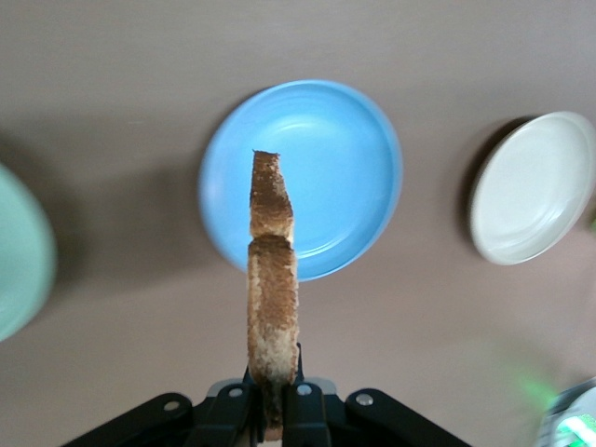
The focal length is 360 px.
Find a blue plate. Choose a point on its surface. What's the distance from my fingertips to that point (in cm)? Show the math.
Where the fingertips would meet: pixel (278, 364), depth ~ 16.4 cm
Blue plate: pixel (336, 143), depth ~ 36.0 cm
Forward = object depth - fingertip depth = 36.0 - 16.4 = 19.6 cm
Right of the fingertips ~ 4.6 cm
Down from the fingertips ~ -14.6 cm
Straight-line distance = sqrt(forward**2 + right**2 + down**2) = sqrt(19.6**2 + 4.6**2 + (-14.6)**2) = 24.9 cm
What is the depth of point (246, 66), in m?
0.313
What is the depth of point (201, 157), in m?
0.328
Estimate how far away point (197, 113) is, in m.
0.313
